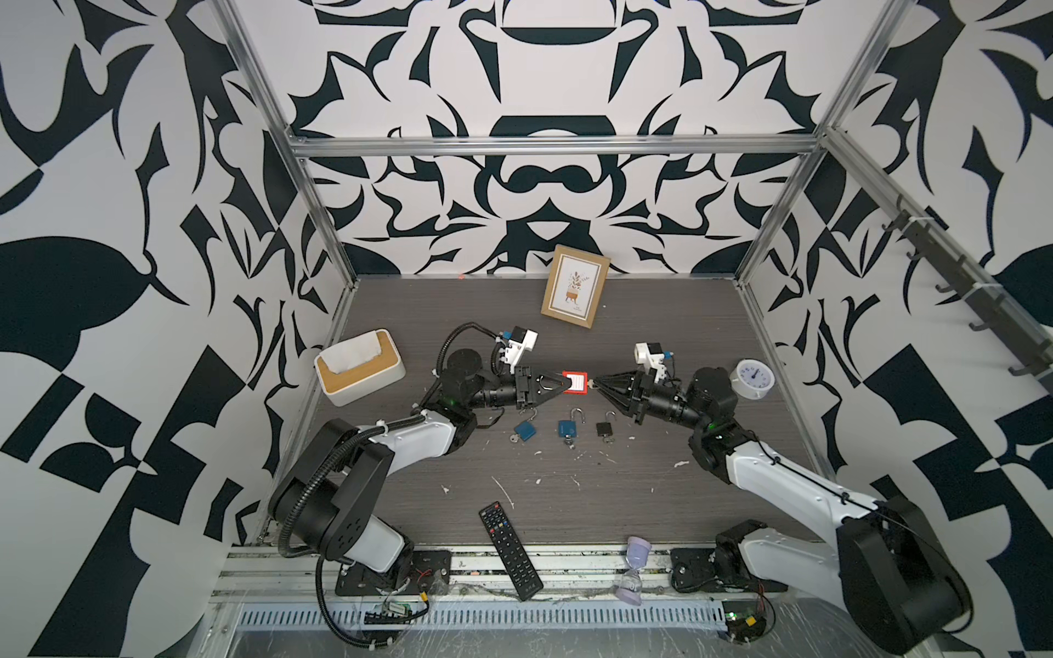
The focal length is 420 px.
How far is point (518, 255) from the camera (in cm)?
122.7
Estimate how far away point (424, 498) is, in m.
0.84
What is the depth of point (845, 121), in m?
0.90
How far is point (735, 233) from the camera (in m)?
1.18
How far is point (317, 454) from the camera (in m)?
0.47
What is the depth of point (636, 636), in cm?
69.7
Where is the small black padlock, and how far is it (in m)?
(604, 429), 0.937 m
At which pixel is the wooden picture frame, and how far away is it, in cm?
(576, 281), 109.0 cm
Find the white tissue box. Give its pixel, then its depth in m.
(355, 369), 0.975 m
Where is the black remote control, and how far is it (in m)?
(527, 582), 0.728 m
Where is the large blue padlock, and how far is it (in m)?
(526, 429), 0.938 m
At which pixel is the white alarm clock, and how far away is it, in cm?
(751, 378), 100.0 cm
